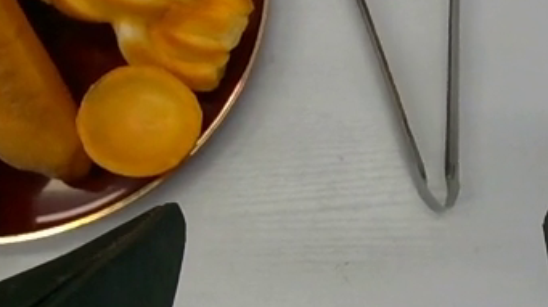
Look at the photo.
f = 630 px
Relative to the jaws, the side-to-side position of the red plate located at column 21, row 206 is 19.6 centimetres to the left.
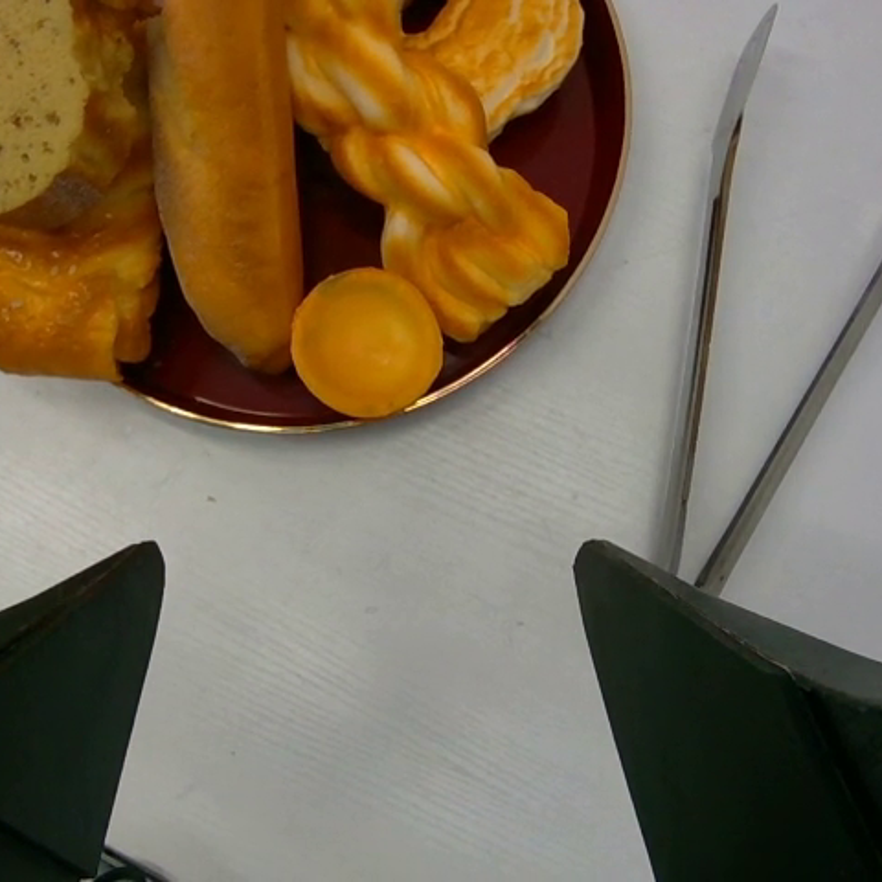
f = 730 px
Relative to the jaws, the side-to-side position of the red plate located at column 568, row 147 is 9.1 centimetres to the right.
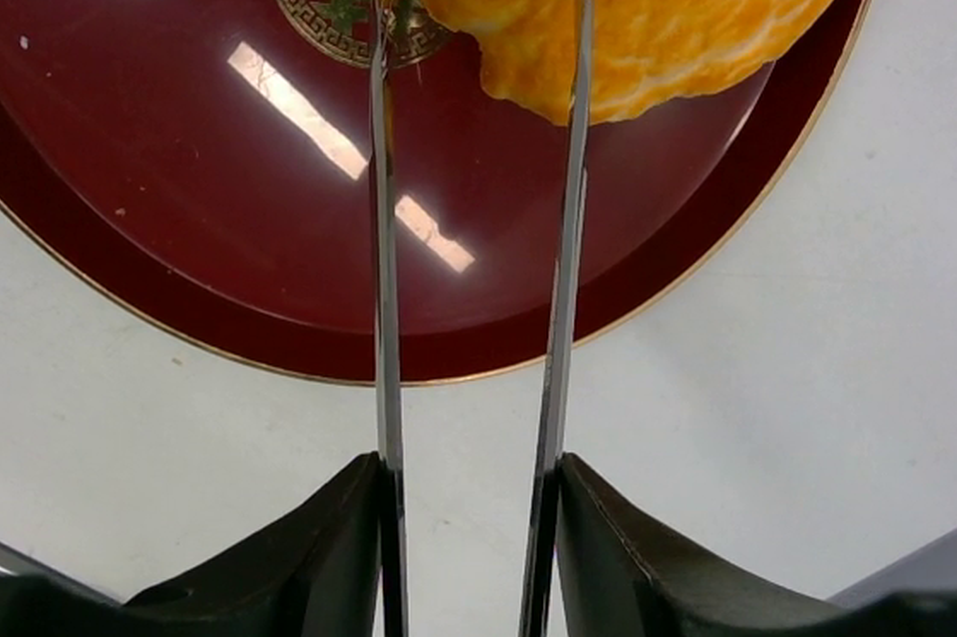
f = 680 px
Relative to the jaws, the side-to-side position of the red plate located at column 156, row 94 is 10.8 centimetres to the left.
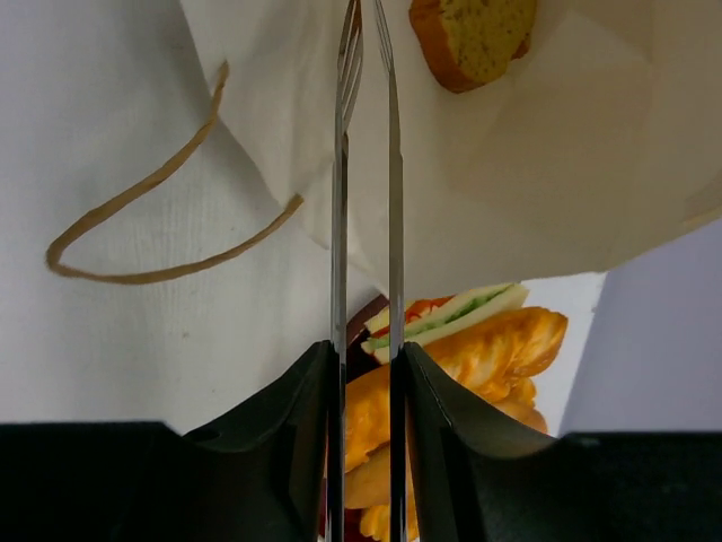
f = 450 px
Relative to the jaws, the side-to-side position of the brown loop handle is 13.9 centimetres to the left.
